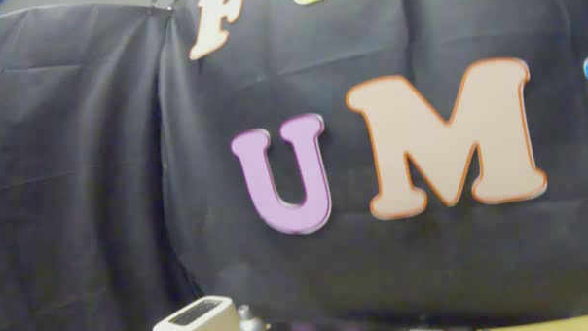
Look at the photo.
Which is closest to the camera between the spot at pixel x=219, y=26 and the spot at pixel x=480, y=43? the spot at pixel x=480, y=43
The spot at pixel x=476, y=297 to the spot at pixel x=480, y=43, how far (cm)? 61.3 cm
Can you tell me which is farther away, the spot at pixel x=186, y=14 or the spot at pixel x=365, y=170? the spot at pixel x=186, y=14
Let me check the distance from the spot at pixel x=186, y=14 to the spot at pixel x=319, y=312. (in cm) 121.6 cm
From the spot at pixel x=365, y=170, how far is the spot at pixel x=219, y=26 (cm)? 70.0 cm
